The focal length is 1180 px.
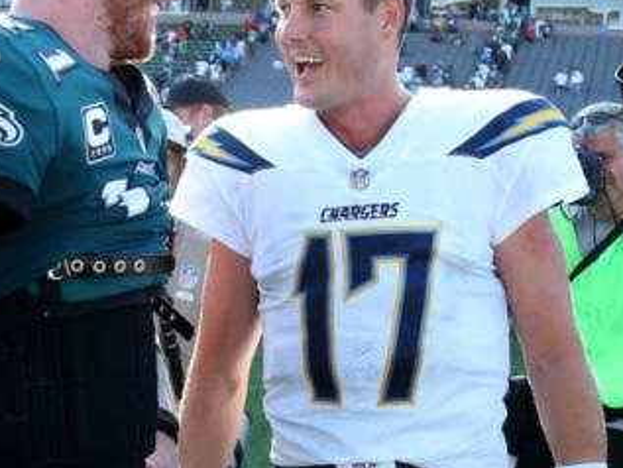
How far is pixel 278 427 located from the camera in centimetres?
239

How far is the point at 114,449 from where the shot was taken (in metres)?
1.79

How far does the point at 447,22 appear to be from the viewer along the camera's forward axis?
45.9 m

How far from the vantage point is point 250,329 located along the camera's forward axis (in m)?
2.49

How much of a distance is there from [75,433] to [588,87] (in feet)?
132

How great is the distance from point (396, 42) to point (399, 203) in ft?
1.32

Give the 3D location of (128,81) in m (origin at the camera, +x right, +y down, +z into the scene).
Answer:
(-0.31, -0.26, 1.99)

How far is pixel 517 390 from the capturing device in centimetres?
375

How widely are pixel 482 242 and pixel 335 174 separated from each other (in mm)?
314

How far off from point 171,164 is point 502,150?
211 cm

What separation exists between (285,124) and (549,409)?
31.0 inches

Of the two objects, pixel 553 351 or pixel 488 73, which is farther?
pixel 488 73

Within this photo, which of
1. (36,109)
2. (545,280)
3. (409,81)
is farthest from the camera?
(409,81)

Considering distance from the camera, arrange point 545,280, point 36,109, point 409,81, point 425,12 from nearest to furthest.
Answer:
point 36,109 < point 545,280 < point 409,81 < point 425,12

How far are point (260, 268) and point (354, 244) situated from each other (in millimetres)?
204

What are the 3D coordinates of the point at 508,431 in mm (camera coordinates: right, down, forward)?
(629, 635, 3840)

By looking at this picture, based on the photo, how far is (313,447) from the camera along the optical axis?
2284 millimetres

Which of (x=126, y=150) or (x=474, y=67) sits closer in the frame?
(x=126, y=150)

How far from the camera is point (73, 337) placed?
5.61 feet

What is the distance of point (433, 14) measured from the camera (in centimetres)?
5033

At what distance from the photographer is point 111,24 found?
1.83 m

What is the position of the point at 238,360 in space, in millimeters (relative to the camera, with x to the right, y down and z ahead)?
(-154, 268, 2496)

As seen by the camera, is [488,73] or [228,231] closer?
[228,231]
